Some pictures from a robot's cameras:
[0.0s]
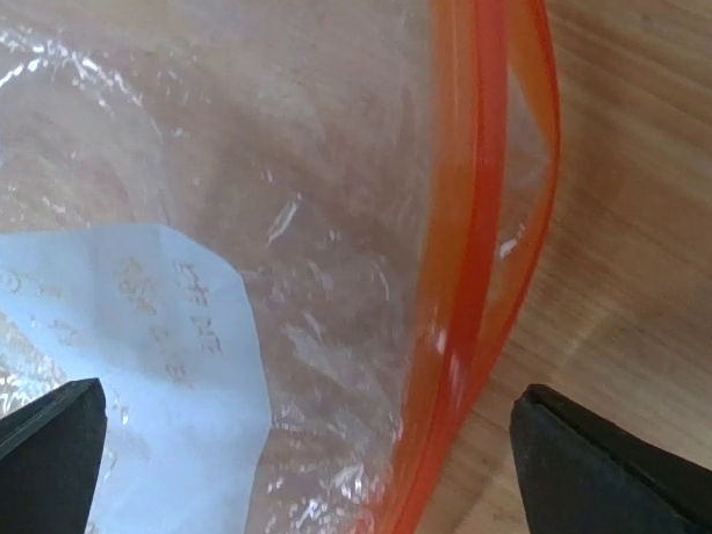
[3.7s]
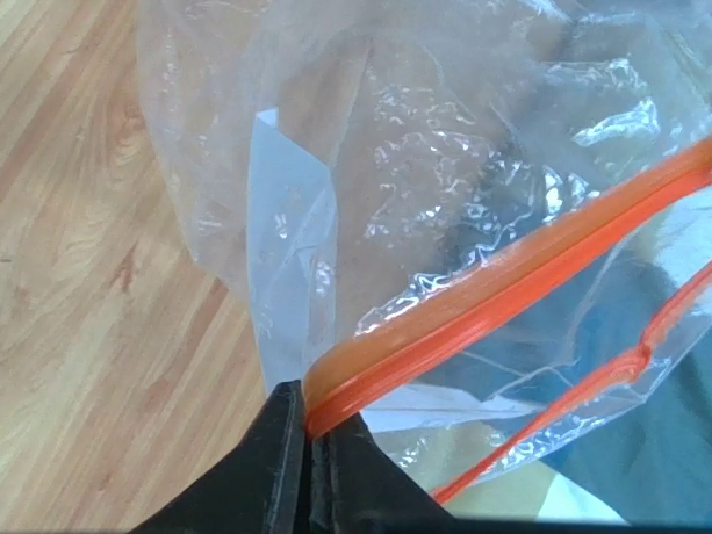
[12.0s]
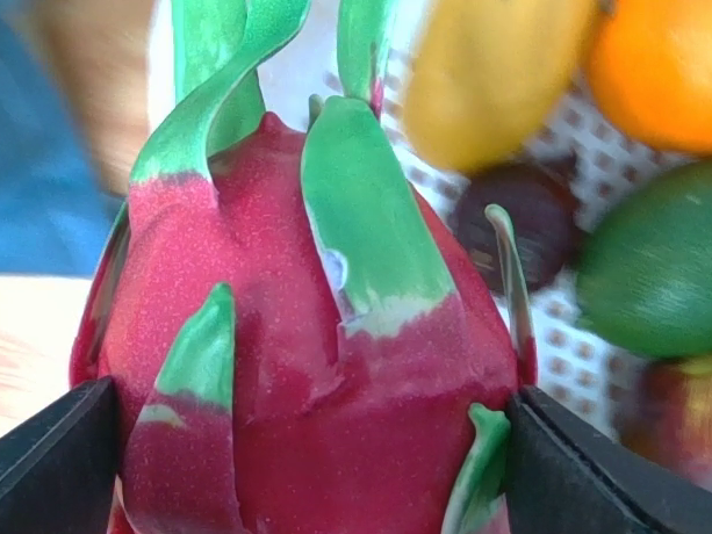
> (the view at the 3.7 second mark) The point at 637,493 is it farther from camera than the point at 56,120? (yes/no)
Yes.
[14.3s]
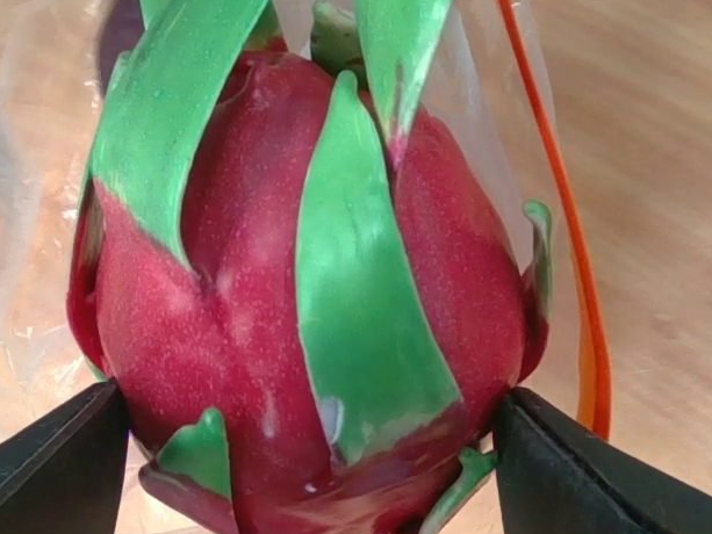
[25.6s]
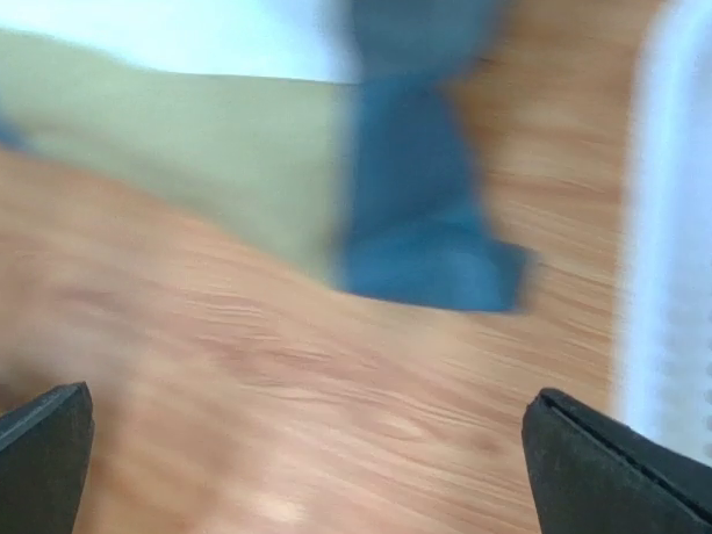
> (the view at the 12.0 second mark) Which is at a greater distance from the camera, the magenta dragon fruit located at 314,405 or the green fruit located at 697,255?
The green fruit.
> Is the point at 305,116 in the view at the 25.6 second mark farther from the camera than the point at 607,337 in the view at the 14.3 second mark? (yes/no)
Yes.
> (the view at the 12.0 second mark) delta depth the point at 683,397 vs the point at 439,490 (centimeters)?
Approximately 13.5 centimetres.
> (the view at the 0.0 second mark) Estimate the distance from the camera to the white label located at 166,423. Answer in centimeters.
Approximately 19.8 centimetres.
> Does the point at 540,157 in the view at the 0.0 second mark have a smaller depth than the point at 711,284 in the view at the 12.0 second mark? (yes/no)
Yes.
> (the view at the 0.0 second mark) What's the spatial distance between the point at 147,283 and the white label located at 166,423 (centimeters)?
Approximately 4.0 centimetres.
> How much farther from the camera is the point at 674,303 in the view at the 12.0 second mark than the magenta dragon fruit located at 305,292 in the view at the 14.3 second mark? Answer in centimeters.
14.1 centimetres.
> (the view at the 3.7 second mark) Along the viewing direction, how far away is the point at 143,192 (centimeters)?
Approximately 33.1 centimetres.
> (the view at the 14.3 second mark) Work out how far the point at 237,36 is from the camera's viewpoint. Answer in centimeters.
Approximately 11.0 centimetres.
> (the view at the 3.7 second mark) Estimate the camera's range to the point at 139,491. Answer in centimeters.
Approximately 38.6 centimetres.
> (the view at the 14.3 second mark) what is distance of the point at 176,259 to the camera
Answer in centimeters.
Approximately 11.9 centimetres.
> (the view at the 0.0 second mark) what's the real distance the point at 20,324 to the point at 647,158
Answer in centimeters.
Approximately 16.3 centimetres.
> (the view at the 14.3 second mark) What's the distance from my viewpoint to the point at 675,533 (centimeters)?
Approximately 7.6 centimetres.
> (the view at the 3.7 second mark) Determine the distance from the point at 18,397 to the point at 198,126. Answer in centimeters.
Approximately 14.2 centimetres.
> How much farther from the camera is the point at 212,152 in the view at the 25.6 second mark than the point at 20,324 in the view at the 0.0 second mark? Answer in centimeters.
12.1 centimetres.
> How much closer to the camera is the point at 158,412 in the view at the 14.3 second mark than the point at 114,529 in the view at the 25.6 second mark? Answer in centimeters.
31.1 centimetres.
